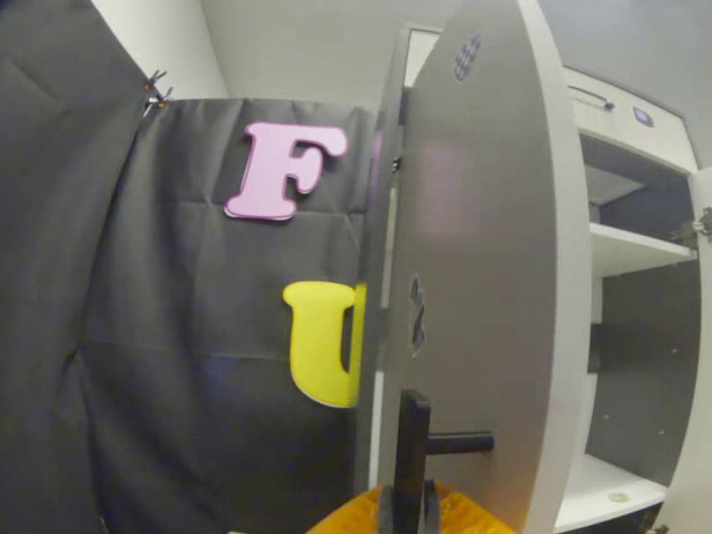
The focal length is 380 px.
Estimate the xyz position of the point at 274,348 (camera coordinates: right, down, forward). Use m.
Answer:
(-0.178, 0.194, 0.761)

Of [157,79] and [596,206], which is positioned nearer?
[596,206]

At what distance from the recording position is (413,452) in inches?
4.37

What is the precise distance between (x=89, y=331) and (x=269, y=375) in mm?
454

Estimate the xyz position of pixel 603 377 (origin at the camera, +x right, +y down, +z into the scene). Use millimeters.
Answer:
(512, 254, 608)

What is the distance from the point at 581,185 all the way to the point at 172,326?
0.808 m

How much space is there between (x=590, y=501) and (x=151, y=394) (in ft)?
2.919

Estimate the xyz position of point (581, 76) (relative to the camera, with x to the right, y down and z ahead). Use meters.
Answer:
(0.344, -0.365, 0.439)

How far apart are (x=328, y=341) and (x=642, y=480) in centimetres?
71.0

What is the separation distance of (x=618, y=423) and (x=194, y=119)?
4.413 ft

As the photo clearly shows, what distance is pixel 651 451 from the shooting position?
0.417 m

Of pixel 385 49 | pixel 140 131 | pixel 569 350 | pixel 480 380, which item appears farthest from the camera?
pixel 385 49

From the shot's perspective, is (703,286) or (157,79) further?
(157,79)

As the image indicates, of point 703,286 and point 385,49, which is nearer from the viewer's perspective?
point 703,286

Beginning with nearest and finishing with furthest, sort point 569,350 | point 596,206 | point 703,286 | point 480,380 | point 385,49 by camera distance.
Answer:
point 569,350 < point 480,380 < point 703,286 < point 596,206 < point 385,49

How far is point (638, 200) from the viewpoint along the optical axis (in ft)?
1.844

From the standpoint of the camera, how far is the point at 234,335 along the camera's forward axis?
75.5 cm

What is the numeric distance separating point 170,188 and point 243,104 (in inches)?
14.70

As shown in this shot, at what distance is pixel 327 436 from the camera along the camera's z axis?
0.735 m

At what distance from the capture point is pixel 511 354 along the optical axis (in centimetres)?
13.1

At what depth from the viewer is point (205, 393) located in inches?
28.14

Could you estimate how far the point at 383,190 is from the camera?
14.20 inches

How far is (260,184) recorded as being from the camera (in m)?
0.880
